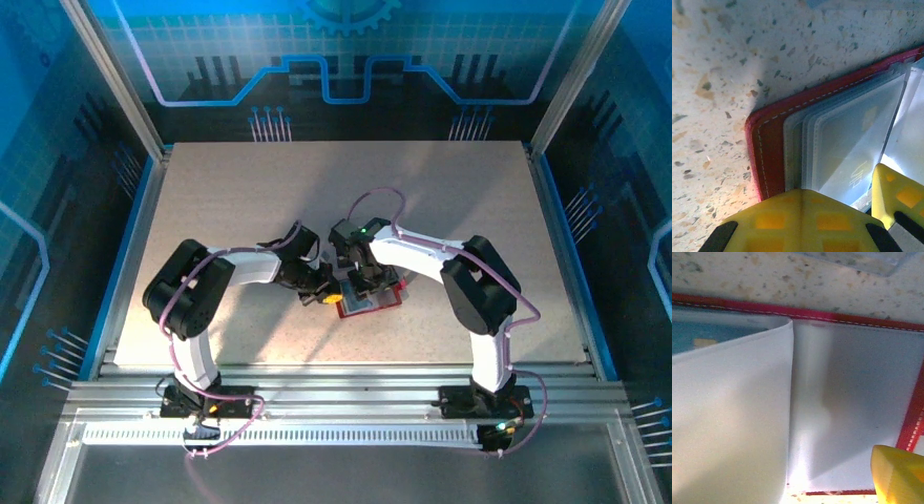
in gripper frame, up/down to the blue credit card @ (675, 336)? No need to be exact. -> up 5 cm
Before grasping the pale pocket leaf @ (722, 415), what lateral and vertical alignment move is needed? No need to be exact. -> left 3 cm; up 4 cm
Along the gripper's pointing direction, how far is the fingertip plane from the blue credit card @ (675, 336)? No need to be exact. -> 1 cm
